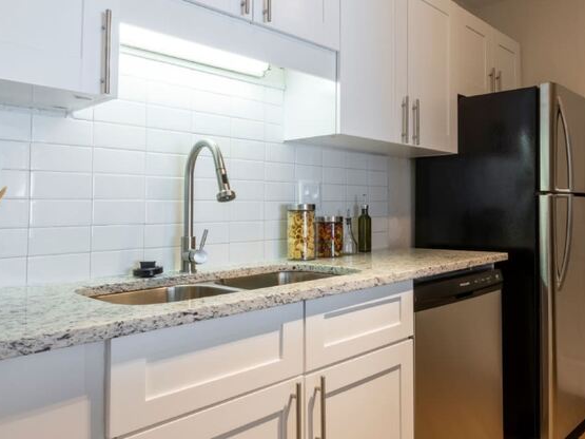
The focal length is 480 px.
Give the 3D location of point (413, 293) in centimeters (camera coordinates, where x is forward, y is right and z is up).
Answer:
(162, 41, -25)

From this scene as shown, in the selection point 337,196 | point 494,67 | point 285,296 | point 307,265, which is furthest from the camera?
point 494,67

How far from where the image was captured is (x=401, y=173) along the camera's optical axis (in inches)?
104

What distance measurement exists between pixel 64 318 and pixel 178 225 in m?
0.79

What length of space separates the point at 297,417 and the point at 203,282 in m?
0.57

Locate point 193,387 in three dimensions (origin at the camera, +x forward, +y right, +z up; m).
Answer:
(1.01, -0.21, -0.35)

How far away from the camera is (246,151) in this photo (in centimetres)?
189

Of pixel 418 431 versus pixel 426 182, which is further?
pixel 426 182

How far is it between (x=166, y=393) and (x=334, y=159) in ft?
5.01

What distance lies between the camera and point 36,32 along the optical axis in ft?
3.48

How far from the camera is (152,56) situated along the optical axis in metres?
1.61

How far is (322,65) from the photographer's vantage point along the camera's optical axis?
176 centimetres

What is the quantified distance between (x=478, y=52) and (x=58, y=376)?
8.35ft

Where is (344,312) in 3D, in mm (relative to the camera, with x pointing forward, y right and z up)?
(1375, 149, -268)

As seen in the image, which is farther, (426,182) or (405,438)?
(426,182)

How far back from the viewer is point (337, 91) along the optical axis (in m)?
1.82

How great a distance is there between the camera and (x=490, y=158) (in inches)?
90.8

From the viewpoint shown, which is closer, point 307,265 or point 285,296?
point 285,296

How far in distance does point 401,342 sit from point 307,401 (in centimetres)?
45

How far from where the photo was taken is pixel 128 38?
146cm

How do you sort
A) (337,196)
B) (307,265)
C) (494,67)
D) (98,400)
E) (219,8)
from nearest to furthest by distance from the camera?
(98,400), (219,8), (307,265), (337,196), (494,67)

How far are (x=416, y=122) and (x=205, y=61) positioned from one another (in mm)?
995

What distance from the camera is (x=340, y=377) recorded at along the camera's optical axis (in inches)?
52.8
